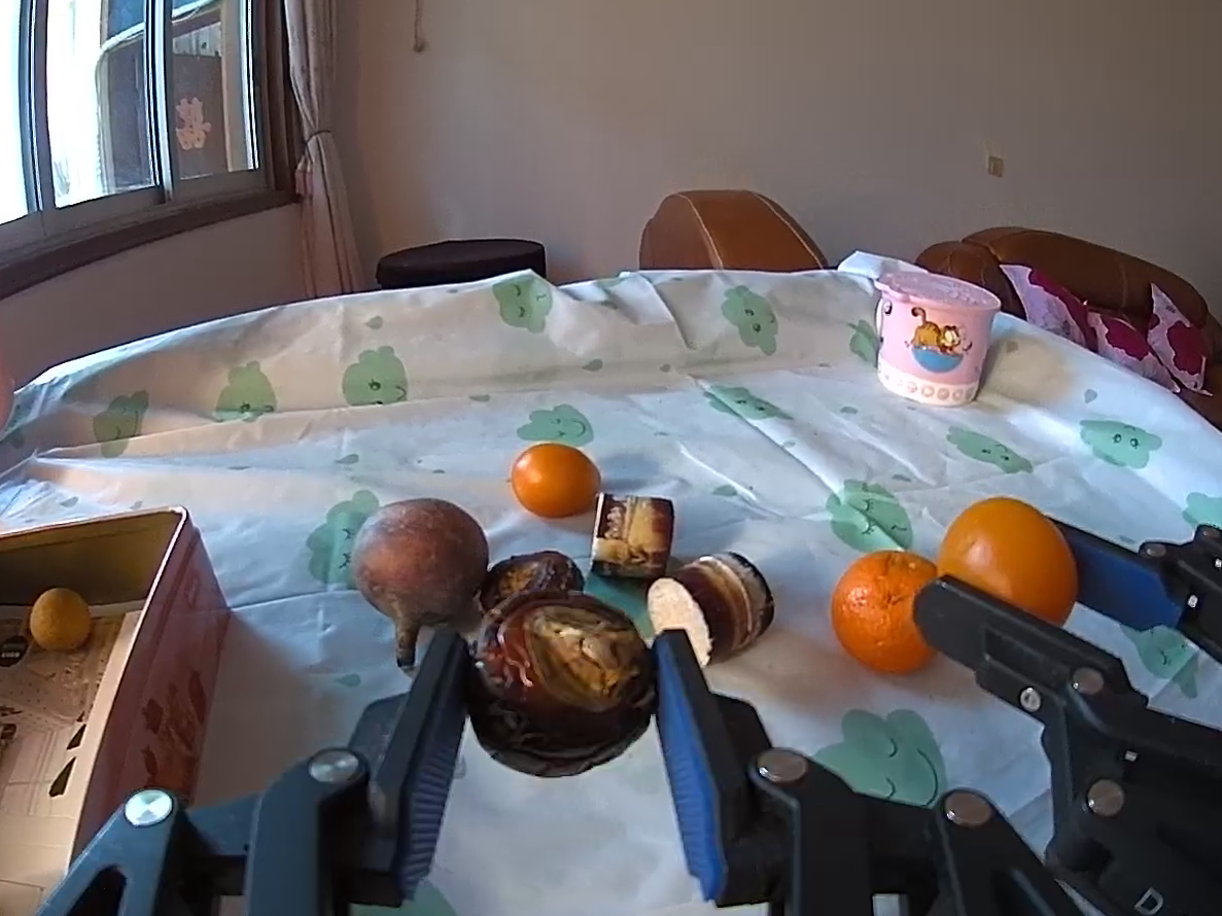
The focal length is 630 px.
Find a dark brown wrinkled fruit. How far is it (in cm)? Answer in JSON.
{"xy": [562, 692], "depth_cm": 10.3}
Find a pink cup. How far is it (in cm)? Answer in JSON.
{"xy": [934, 320], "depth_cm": 37.7}
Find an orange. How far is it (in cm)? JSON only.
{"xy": [871, 608], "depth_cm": 18.5}
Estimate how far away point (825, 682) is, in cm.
19.1
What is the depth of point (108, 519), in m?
0.20
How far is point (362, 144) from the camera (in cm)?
222.7
